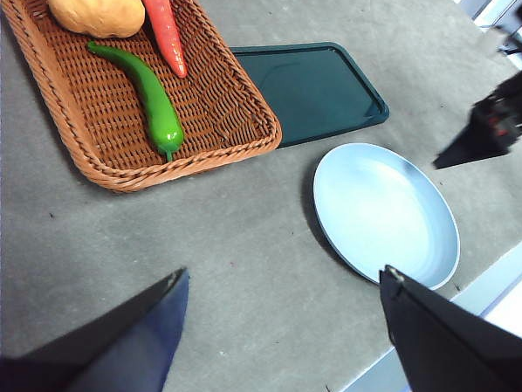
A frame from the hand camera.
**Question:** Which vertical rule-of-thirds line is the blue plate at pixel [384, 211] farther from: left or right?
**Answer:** Left.

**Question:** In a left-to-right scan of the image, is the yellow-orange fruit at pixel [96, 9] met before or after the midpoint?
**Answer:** Before.

